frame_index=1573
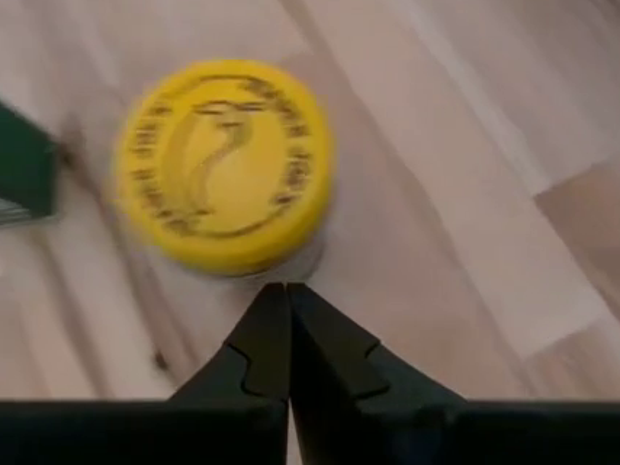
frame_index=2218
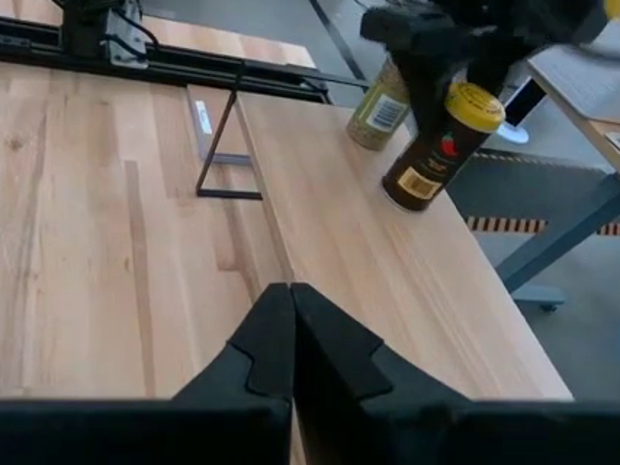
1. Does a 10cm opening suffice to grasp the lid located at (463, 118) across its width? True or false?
True
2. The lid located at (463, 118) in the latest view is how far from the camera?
Maybe 35.9cm.
